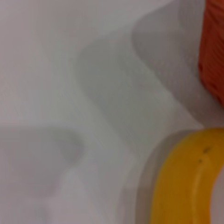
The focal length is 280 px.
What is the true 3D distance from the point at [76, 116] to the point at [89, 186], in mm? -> 64 millimetres.
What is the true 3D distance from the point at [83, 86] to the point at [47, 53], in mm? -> 49 millimetres.
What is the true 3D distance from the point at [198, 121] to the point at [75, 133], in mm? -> 118 millimetres.
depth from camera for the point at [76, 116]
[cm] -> 25.8 centimetres.
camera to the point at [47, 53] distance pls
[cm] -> 27.9 centimetres.
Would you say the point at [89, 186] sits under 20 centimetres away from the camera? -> Nope.
